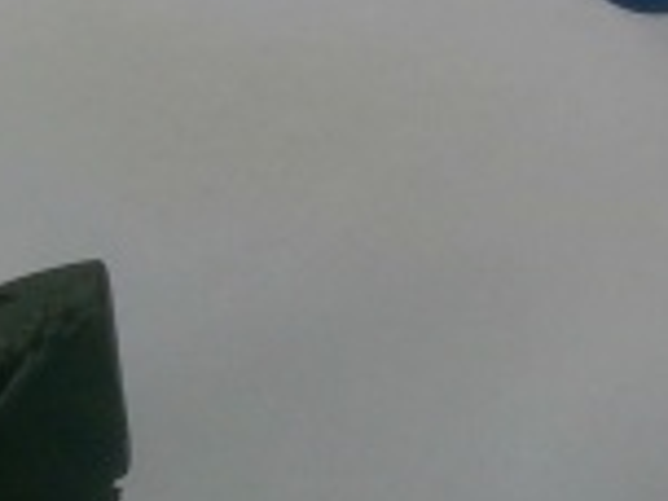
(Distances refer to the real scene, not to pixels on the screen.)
The spot at (507, 173) lies at a distance from the spot at (591, 498) of about 3.2 inches.
Depth comparison of the spot at (151, 371) and the spot at (270, 15): the farther is the spot at (270, 15).
Of the spot at (503, 446) and the spot at (507, 173), the more distant from the viewpoint is the spot at (507, 173).
Of the spot at (604, 112) and the spot at (591, 498), nearest the camera position is the spot at (591, 498).
The spot at (261, 37) lies at roughly 9.9 inches from the camera.
